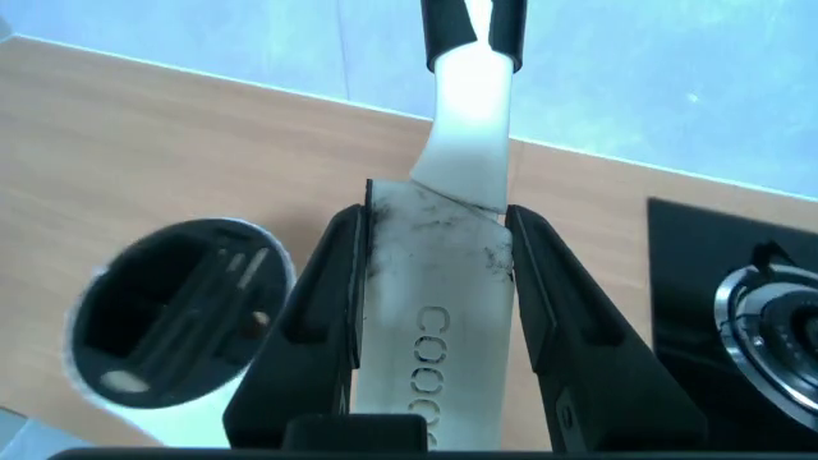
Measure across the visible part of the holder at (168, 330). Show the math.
Actual size ≈ 16.0 cm
Edges: (131, 422), (214, 218)
Size in the image = sqrt((214 - 131)^2 + (422 - 218)^2) = 220 px
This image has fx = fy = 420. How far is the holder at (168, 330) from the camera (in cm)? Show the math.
Depth = focal length * actual size / size in the image = 420 * 16.0 / 220 = 30.5 cm
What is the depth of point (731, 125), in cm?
57.6
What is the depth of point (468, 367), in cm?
13.4
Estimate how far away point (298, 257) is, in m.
0.556
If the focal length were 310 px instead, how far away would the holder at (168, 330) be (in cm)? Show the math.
Depth = focal length * actual size / size in the image = 310 * 16.0 / 220 = 22.5 cm
